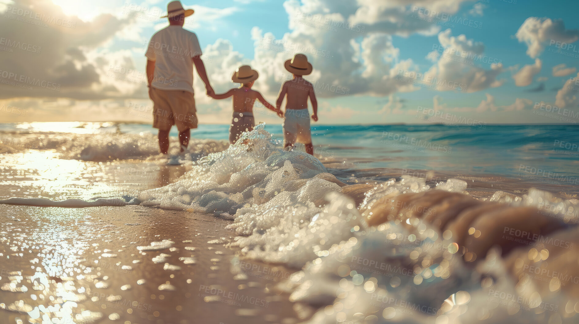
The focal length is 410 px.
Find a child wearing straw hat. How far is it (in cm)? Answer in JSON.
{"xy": [297, 104], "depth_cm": 476.5}
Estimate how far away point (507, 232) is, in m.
1.452
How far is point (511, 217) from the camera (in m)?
1.463
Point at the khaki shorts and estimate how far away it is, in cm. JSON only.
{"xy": [173, 109], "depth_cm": 434.7}
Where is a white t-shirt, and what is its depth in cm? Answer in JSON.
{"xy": [173, 57], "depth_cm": 422.4}
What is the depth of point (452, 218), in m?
1.554
